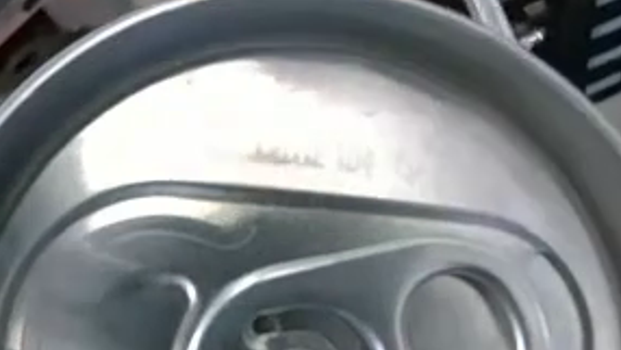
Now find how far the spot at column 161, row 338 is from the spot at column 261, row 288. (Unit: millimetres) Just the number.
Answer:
11
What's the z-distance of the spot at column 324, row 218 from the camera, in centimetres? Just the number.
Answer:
7.0
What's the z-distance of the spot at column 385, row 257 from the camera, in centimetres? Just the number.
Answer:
6.8
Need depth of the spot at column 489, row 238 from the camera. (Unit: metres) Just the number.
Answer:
0.071
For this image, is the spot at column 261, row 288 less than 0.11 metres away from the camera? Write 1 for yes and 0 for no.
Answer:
1
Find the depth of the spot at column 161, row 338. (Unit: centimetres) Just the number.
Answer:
6.5
